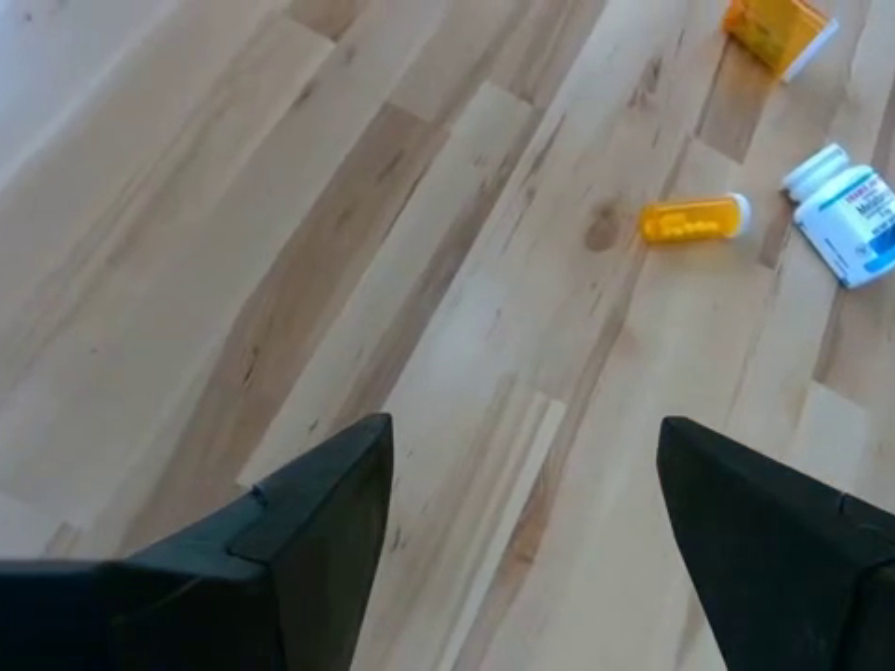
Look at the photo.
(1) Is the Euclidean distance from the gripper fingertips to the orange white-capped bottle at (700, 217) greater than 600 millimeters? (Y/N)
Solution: N
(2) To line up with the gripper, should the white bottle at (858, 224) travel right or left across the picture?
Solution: Left
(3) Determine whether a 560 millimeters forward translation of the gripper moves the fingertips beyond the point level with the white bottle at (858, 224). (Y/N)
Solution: Y
